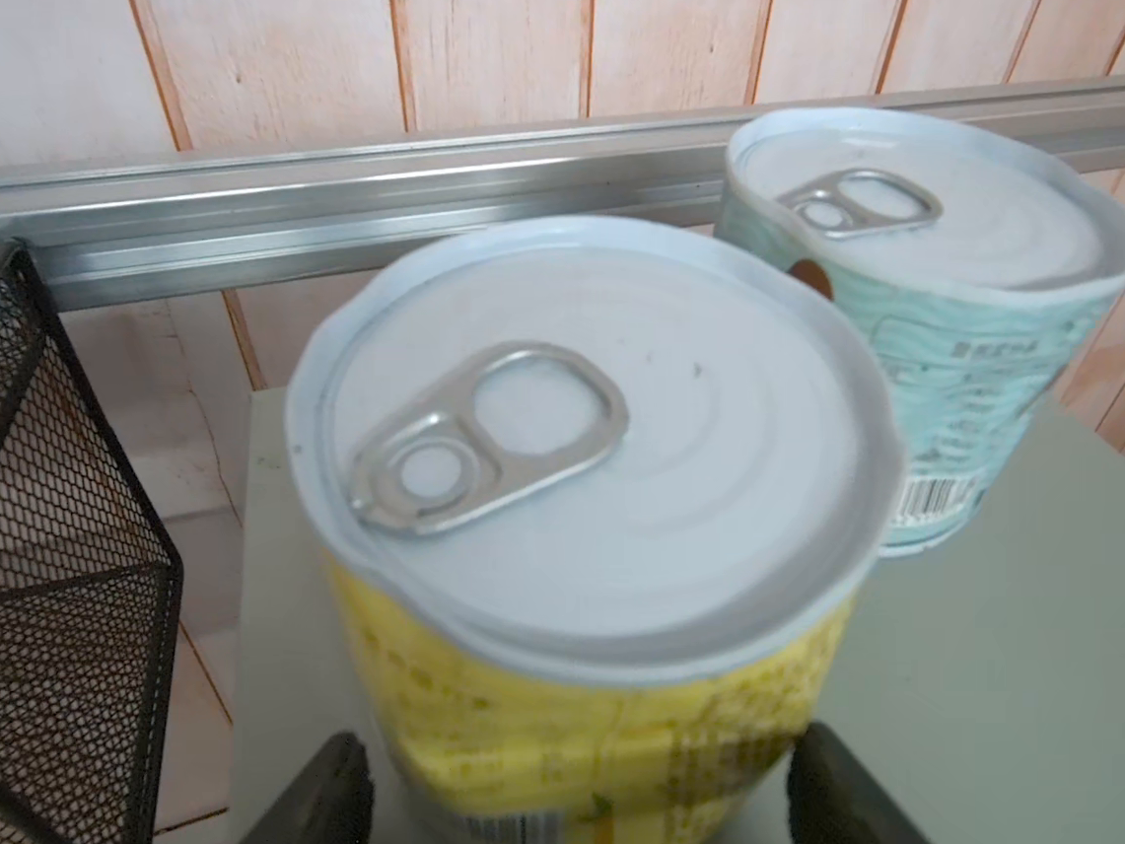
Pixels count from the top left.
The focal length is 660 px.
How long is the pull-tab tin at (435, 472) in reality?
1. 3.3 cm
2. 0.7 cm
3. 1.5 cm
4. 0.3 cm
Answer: 1.
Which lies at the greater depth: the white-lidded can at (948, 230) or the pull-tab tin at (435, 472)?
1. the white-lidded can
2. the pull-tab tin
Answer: 1.
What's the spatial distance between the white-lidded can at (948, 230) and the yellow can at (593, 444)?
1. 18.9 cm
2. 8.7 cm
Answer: 2.
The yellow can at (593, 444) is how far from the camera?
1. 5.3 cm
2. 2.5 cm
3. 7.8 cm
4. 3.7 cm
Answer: 3.
